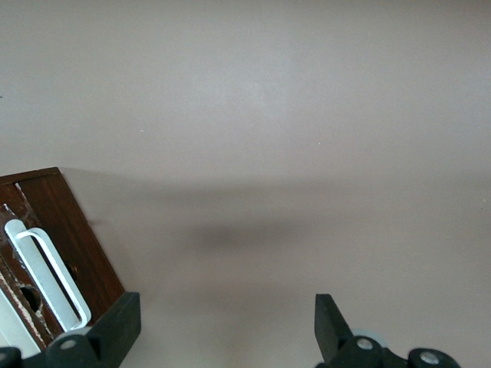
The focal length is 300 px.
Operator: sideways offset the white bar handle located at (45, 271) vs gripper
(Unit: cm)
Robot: left: 28.2
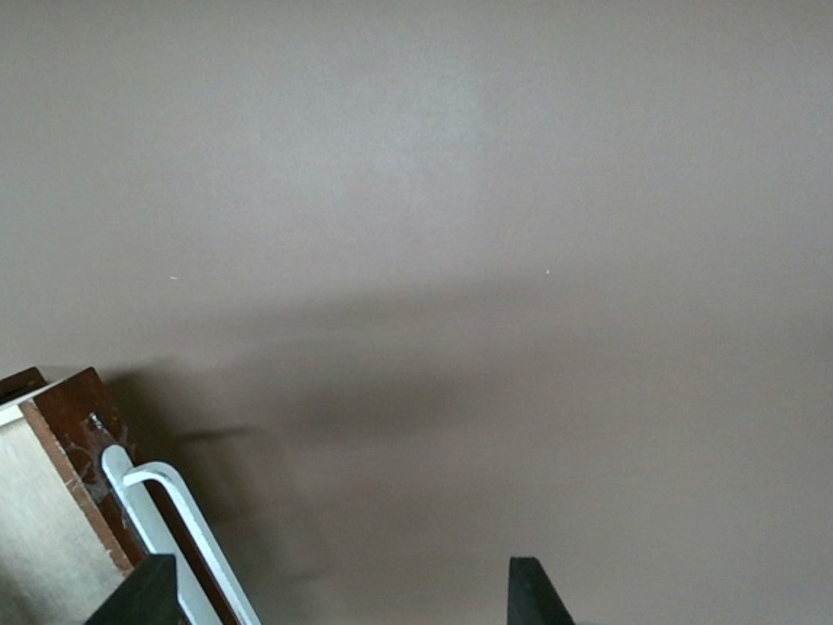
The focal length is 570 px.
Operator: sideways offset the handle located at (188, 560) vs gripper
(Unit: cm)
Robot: left: 13.6
